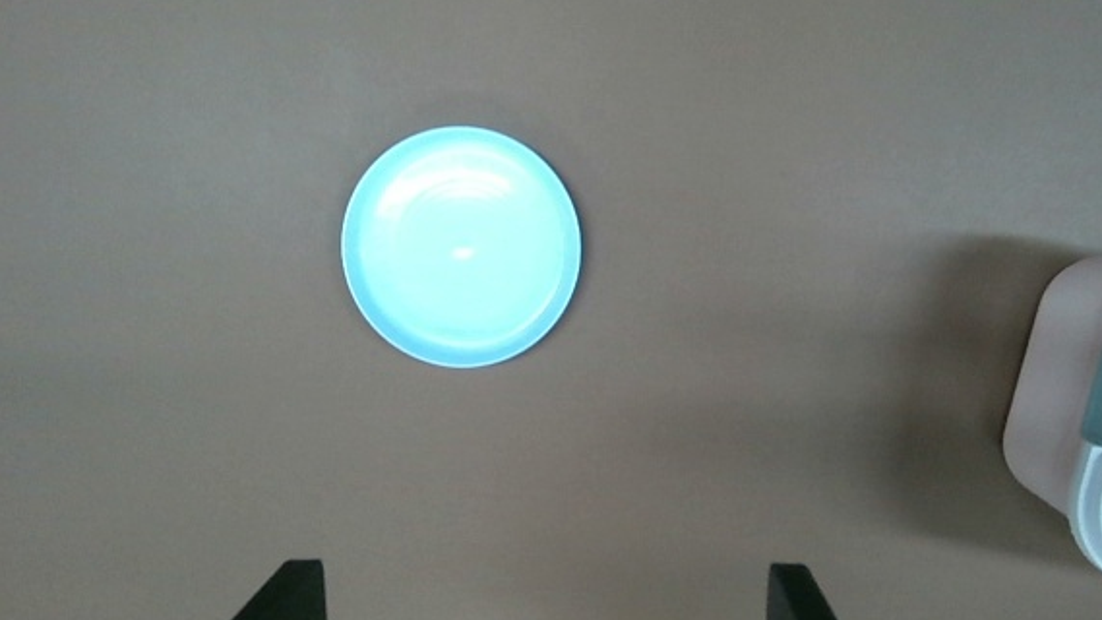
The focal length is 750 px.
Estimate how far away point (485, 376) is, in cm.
61.2
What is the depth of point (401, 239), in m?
0.595
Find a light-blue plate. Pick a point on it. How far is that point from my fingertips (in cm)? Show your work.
Where the fingertips would meet: pixel (545, 606), depth: about 16.4 cm
Light-blue plate: pixel (459, 227), depth: about 59.4 cm
Forward = object depth - fingertip depth = 59.4 - 16.4 = 43.0 cm
Right of the fingertips: about -9.5 cm
Down from the fingertips: about -13.7 cm
Distance = sqrt(forward^2 + right^2 + down^2) = sqrt(43.0^2 + (-9.5)^2 + (-13.7)^2) = 46.1 cm
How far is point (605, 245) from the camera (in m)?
0.600
